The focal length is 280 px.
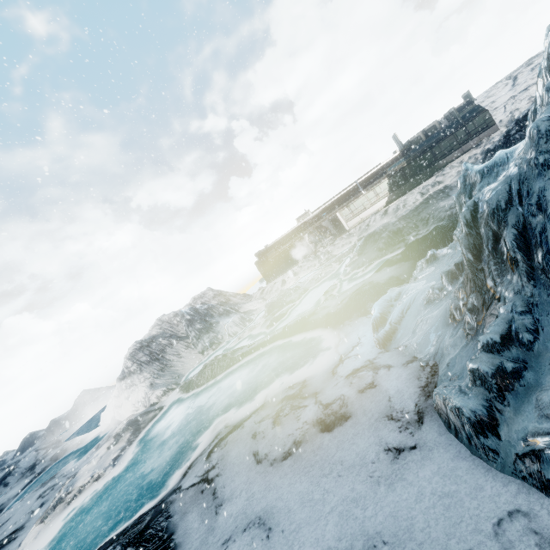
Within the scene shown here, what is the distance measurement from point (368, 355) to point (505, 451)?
194 inches

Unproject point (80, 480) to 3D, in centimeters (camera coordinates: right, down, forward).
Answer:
(-1121, 1186, 1584)

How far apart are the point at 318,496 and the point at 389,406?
2412mm

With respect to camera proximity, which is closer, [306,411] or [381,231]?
[306,411]

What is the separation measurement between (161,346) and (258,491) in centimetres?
2529

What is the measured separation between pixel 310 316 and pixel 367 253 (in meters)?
7.96

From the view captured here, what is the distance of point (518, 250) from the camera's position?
4293 millimetres

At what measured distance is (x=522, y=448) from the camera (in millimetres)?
3775

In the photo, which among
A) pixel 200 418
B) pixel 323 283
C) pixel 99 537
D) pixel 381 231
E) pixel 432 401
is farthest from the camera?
pixel 323 283

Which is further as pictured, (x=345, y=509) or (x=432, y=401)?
(x=432, y=401)

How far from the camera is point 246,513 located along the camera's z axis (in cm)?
635

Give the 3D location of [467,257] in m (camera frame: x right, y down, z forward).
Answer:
(3.72, -0.34, 5.30)

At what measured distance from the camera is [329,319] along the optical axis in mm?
14117

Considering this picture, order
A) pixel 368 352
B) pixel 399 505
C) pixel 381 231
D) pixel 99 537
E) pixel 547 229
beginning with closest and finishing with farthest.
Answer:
pixel 547 229 < pixel 399 505 < pixel 368 352 < pixel 99 537 < pixel 381 231

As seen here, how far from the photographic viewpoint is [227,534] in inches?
241

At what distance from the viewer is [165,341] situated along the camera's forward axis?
2994 cm

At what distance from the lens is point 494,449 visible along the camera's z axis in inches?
162

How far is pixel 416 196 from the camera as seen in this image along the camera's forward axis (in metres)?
28.4

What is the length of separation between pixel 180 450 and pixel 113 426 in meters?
17.1

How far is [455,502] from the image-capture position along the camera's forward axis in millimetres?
4094

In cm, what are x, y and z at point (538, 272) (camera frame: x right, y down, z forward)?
(395, -3, 412)

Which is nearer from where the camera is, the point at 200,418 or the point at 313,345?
the point at 313,345

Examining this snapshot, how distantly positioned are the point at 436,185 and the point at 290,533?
3096 centimetres
